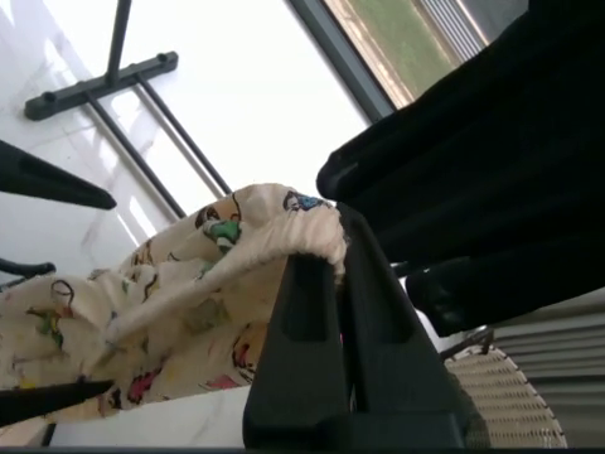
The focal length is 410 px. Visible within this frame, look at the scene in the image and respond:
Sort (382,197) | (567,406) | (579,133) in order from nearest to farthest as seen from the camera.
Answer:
(579,133)
(382,197)
(567,406)

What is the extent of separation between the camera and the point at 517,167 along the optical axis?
622 millimetres

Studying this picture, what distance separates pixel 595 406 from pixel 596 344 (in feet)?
0.752

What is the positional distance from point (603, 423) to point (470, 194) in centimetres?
108.7

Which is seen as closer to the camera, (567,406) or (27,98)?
(27,98)

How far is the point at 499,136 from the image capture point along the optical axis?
2.100 ft

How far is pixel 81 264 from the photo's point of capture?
85.3 cm

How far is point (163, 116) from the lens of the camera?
1.007 metres

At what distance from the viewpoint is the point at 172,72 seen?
1020mm

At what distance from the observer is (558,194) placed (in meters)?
0.583

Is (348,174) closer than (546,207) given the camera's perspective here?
No

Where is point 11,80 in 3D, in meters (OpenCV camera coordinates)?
(-0.622, -0.315, 0.851)

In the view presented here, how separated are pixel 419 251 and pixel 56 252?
28.58 inches

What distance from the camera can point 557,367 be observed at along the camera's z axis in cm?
123.9

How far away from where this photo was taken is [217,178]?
104.8 cm

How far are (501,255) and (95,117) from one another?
89.0cm

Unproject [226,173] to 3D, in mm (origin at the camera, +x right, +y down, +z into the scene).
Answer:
(-197, -138, 1048)

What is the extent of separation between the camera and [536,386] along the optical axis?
4.272ft

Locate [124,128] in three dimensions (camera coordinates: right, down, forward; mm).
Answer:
(-425, -236, 959)

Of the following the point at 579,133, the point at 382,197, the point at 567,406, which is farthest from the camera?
the point at 567,406

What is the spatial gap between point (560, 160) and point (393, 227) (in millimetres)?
288

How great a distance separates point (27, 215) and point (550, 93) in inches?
37.84

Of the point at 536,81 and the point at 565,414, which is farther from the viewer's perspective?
the point at 565,414
